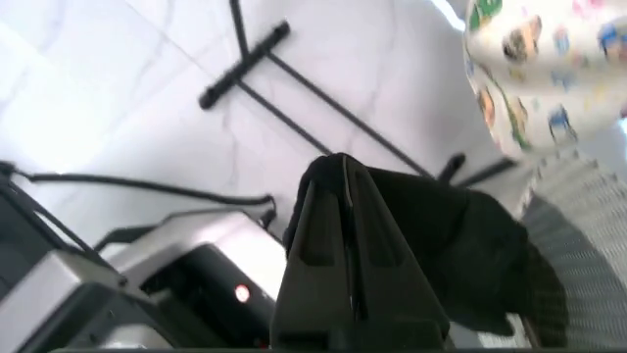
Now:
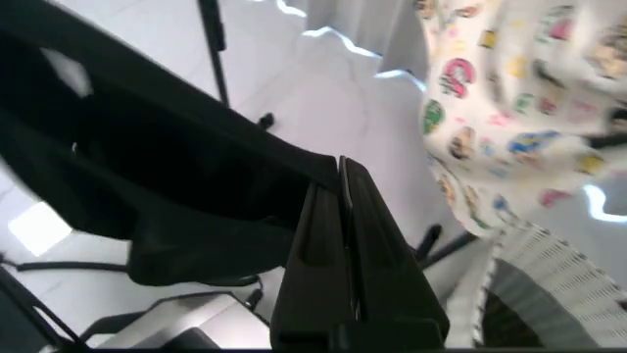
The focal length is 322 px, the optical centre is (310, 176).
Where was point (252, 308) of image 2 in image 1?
[265, 227]
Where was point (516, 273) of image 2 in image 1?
[545, 207]
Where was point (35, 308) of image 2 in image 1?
[38, 214]
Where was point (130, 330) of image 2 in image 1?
[144, 243]
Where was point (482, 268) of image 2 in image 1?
[516, 198]
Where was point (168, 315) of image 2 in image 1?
[180, 230]
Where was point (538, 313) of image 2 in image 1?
[561, 248]
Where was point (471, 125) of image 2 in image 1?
[541, 12]
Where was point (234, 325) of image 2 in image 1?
[248, 242]
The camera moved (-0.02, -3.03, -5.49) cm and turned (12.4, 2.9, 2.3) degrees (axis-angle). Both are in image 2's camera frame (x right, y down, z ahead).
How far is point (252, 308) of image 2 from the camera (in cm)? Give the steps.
Match in image 1: (265, 227)
Lens distortion: small
Without the rotation = (265, 227) rotated by (-12.4, -2.9, -2.3) degrees = (249, 305)
Shift in x = 249 - 252 = -3 px, too small to triangulate
Estimated depth: about 70.4 cm
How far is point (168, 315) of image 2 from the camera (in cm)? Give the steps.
Match in image 1: (180, 230)
Lens distortion: small
Without the rotation = (180, 230) rotated by (-12.4, -2.9, -2.3) degrees = (155, 314)
Shift in x = 155 - 168 = -13 px
Pixels from centre = 155 - 310 = -155 px
Depth = (focal length * move right - pixels from centre * move ahead) / shift = (322 * (-0.02) - (-155) * (-5.49)) / (-13) = (-6.44 - 850.95) / (-13) = -857.39 / (-13) = 66.0 cm
